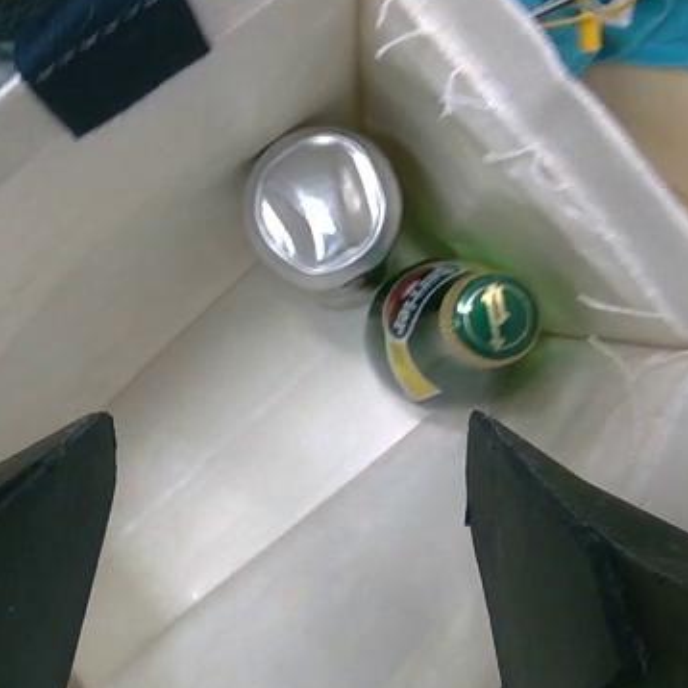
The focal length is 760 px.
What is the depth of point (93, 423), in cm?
13.8
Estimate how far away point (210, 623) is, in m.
0.37
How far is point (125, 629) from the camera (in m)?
0.40
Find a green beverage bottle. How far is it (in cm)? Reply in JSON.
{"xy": [448, 323], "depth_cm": 22.2}
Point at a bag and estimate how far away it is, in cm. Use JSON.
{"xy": [287, 638], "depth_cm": 32.6}
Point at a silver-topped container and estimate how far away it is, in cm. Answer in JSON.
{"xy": [321, 187], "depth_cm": 25.8}
